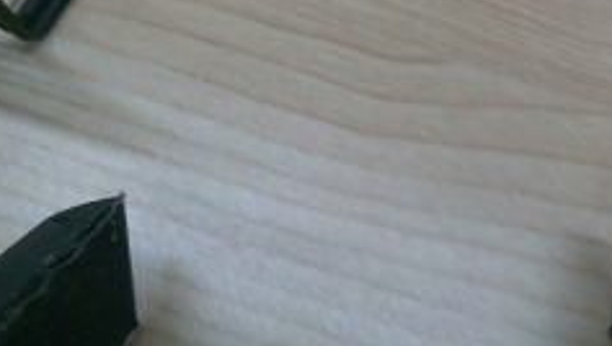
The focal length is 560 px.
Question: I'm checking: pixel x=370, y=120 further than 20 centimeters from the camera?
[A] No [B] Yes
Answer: A

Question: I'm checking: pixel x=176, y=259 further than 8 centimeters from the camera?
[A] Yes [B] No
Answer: A

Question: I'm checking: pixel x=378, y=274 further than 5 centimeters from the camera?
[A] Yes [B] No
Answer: A

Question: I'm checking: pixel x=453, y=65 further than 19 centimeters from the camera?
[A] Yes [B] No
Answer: B

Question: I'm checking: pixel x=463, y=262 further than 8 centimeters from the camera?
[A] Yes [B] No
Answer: A

